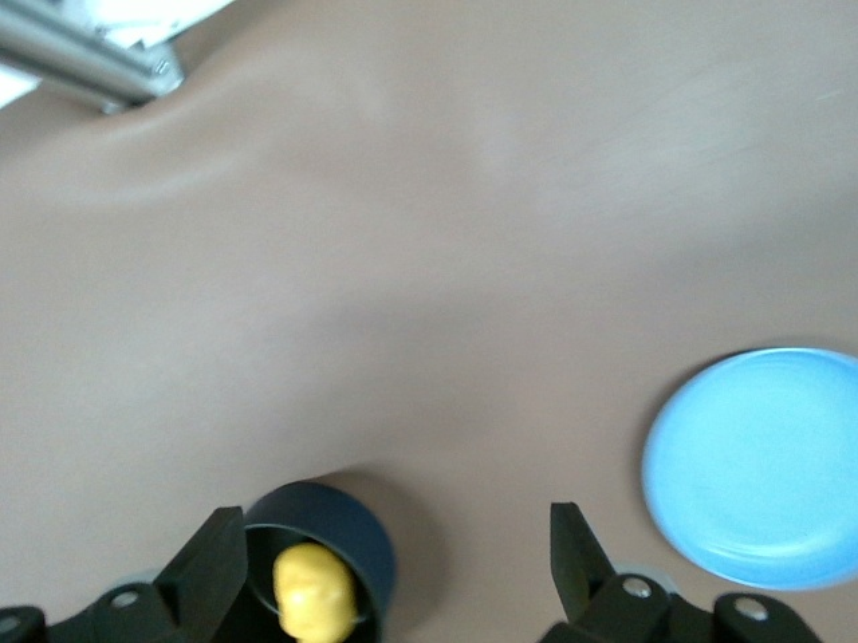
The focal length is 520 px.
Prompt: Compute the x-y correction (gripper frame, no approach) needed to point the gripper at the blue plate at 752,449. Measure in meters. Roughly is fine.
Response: It's 0.27 m to the right and 0.07 m down in the gripper's frame.

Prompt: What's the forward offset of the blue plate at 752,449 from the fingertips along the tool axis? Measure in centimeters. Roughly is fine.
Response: Looks like 24 cm.

